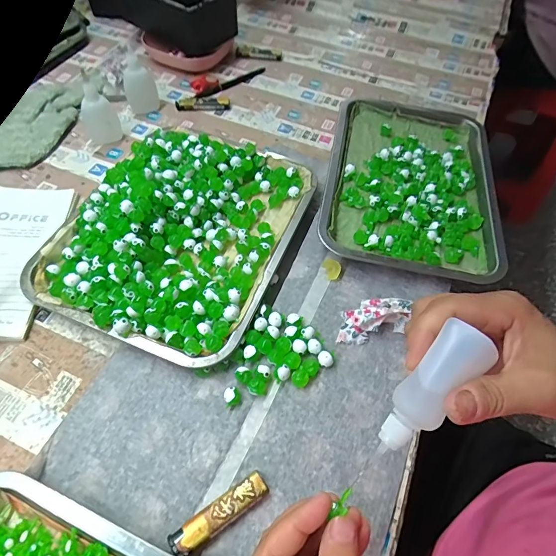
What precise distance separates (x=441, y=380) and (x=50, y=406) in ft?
1.079

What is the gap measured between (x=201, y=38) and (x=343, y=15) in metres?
0.285

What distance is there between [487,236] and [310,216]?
206 mm

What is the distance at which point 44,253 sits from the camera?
406mm

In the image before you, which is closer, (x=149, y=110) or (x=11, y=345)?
(x=11, y=345)

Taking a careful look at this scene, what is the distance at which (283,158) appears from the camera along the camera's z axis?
0.491 metres

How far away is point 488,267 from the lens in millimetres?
419

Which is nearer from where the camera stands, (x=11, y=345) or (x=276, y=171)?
(x=11, y=345)

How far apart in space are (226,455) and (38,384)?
0.612 ft

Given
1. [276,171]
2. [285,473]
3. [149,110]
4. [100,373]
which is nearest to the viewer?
[285,473]

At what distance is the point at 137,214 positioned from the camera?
411 millimetres

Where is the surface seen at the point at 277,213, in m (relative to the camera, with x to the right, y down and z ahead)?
(0.000, -0.080, 0.471)

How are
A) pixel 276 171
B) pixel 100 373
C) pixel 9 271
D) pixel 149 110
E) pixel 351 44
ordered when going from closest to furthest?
pixel 100 373 → pixel 9 271 → pixel 276 171 → pixel 149 110 → pixel 351 44

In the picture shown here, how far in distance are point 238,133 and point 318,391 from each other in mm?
381

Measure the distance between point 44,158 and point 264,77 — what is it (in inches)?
13.71

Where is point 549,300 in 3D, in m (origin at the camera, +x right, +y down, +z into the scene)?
(0.786, 0.066, 1.108)

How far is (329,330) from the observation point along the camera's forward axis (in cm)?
39.3

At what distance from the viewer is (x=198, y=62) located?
605 mm

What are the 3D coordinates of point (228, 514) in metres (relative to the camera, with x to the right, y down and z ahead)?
(-0.038, 0.181, 0.292)

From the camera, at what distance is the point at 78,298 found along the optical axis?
375mm

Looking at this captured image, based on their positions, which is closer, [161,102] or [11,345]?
[11,345]

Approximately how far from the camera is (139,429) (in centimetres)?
33.5

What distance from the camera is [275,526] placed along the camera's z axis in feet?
0.707
